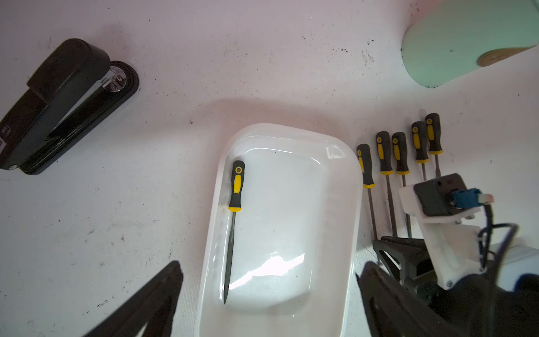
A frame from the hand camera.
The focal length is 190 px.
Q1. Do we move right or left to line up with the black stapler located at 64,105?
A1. Left

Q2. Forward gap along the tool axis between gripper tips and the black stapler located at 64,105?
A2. 0.130 meters

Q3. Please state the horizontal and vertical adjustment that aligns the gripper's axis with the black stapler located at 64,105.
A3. Left by 0.206 meters; up by 0.054 meters

